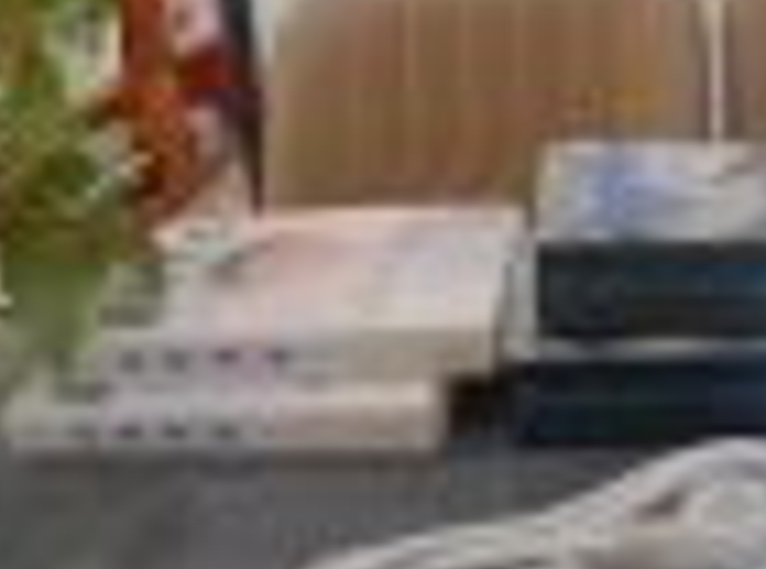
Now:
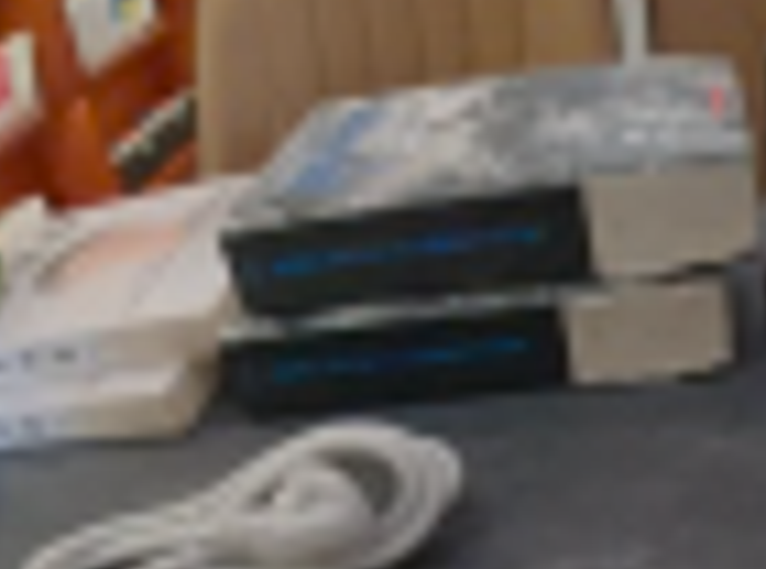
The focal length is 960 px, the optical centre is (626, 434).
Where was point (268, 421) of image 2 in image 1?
[536, 448]
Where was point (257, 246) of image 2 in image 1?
[574, 262]
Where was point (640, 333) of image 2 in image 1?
out of view
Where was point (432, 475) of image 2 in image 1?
out of view
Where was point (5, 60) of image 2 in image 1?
out of view
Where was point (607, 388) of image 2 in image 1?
out of view
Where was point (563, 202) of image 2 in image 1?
out of view
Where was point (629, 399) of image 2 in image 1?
out of view
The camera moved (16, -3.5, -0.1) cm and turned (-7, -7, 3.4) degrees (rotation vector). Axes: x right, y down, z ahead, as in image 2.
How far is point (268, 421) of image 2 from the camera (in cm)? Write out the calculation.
Same point in image 1: (536, 448)
Lens distortion: too large to triangulate
Depth ≈ 38.5 cm
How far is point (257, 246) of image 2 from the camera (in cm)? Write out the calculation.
Same point in image 1: (574, 262)
Lens distortion: too large to triangulate
Depth ≈ 34.0 cm
